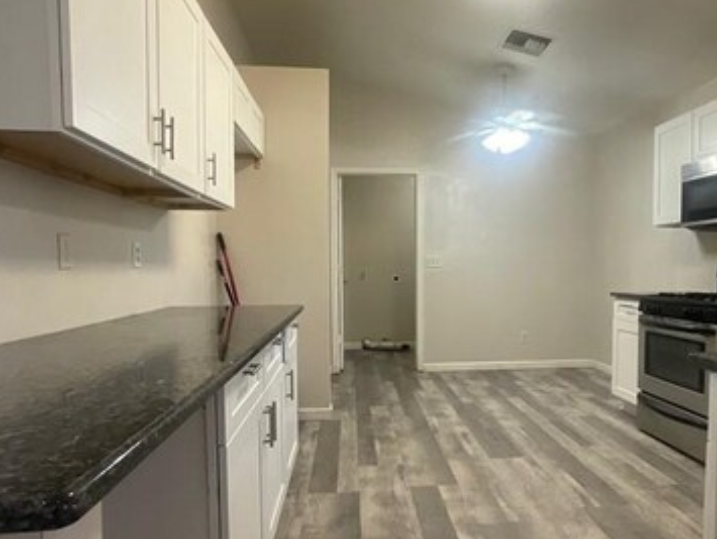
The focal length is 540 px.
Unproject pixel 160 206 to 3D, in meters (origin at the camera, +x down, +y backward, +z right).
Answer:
(-0.29, -2.73, -0.93)

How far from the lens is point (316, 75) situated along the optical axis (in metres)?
4.14

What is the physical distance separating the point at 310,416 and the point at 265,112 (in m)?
2.28

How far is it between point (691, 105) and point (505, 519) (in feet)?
12.5

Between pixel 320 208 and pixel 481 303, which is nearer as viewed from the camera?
pixel 320 208

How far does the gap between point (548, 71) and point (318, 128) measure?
1964 mm

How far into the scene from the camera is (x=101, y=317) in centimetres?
211

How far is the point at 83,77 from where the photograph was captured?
1258 mm

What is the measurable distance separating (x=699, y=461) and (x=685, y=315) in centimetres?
86

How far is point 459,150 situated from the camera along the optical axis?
5808 mm

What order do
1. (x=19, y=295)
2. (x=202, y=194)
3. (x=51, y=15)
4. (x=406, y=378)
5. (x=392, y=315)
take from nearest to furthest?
(x=51, y=15) < (x=19, y=295) < (x=202, y=194) < (x=406, y=378) < (x=392, y=315)

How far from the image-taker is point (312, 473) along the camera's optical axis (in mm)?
3005

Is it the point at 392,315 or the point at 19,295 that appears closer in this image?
the point at 19,295

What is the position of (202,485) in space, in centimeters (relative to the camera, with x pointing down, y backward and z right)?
(52, -132, -37)

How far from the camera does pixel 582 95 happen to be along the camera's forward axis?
4.76 metres

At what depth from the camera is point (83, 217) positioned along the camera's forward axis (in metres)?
1.97

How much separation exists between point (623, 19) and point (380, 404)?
3.29 m

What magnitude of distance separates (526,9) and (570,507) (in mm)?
3004

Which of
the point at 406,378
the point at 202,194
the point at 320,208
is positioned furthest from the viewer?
the point at 406,378

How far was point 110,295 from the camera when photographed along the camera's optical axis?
219 centimetres

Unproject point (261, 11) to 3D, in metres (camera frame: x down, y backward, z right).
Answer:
(-1.90, -4.22, -0.69)

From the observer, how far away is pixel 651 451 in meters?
3.13
